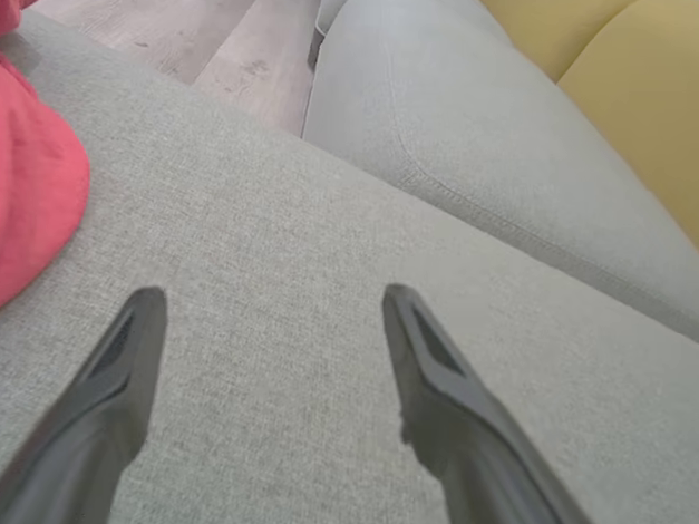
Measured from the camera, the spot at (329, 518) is 166 mm away.
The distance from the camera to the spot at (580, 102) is 1447 mm.
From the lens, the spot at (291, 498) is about 164 mm away.
